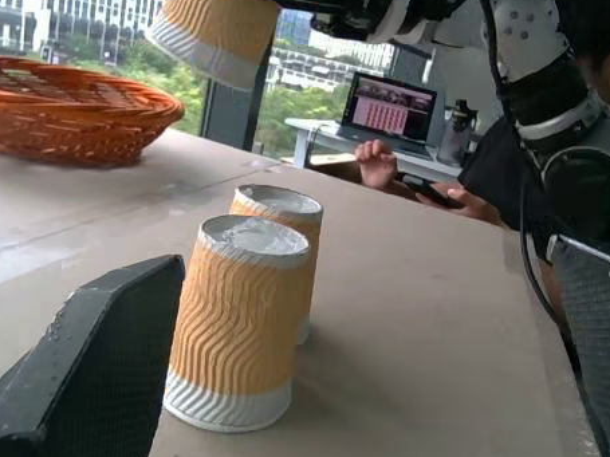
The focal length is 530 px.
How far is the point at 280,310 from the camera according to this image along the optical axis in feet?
0.814

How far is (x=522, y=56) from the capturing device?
38.8 centimetres

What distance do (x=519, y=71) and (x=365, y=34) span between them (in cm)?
12.1

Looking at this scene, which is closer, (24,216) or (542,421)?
(542,421)

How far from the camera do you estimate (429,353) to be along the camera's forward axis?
0.357 metres

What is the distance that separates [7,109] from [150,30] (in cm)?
21.6

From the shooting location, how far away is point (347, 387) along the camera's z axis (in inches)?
11.69

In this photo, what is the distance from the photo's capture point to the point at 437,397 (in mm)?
309

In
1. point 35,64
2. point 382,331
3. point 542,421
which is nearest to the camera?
point 542,421

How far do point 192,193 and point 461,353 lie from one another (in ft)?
1.099

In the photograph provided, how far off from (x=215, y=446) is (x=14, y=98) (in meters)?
0.412

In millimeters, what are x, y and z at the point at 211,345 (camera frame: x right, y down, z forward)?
(-42, 53, 238)

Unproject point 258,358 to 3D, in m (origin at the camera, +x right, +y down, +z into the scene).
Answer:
(-0.022, 0.061, 0.245)

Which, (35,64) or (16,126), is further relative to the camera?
(35,64)

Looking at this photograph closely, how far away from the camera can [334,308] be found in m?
0.391

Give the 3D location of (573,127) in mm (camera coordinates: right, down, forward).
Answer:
(203, -76, 395)

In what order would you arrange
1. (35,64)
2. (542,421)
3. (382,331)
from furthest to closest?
(35,64) → (382,331) → (542,421)

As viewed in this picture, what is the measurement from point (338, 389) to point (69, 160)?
425 mm

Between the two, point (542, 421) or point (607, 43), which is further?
point (607, 43)

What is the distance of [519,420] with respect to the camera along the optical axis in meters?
0.302

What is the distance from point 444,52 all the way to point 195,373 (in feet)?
0.973

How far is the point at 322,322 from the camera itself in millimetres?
366

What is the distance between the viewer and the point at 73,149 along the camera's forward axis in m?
0.562
